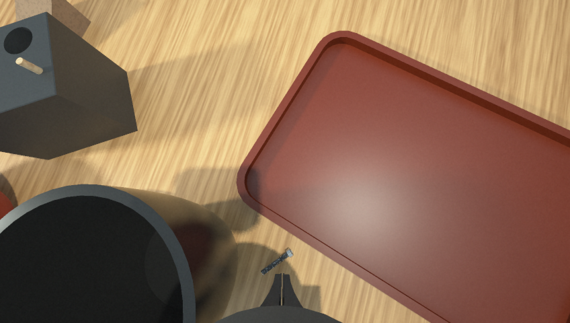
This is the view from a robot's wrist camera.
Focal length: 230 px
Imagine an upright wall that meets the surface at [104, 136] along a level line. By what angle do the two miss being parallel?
0°.
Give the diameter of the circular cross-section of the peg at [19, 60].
0.4 centimeters.
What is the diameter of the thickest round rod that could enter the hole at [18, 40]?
1.9 centimeters.
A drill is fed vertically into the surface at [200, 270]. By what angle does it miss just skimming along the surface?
0°.
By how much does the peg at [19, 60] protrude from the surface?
1.0 centimeters.
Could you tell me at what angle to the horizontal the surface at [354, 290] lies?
0°.
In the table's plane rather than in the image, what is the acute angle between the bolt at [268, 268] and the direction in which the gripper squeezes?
36°.
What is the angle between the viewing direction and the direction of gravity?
11°.
